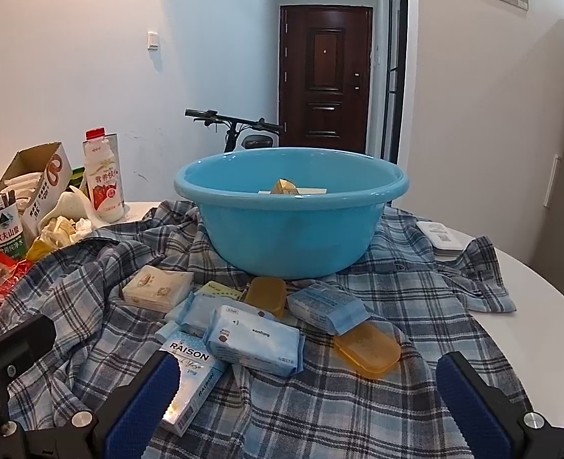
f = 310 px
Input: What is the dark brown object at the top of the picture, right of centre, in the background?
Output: A door
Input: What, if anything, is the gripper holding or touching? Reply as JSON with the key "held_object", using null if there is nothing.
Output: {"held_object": null}
Input: Distance of the point at (x=136, y=87) from camera < 200 cm? Yes or no?
Output: Yes.
Input: camera to the point at (x=497, y=384) longer than camera to the point at (x=54, y=288)? Yes or no?
Output: No.
Input: More than 30 cm between the camera and the plaid cloth located at (x=333, y=453)? Yes or no?
Output: No.
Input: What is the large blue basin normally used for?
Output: It is normally used for holding water to wash things such as clothes.
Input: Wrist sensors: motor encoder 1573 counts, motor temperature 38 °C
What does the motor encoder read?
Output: 1573 counts
